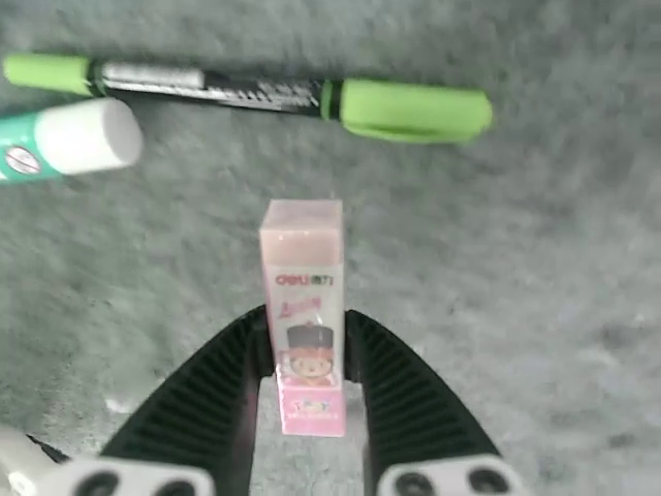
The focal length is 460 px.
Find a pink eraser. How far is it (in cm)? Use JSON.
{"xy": [302, 259], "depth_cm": 10.7}
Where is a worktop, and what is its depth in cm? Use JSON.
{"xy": [558, 259], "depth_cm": 15.9}
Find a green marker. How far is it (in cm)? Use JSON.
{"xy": [280, 98], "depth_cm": 13.1}
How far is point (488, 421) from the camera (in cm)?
19.9
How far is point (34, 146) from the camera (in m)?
0.136
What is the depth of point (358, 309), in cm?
17.7
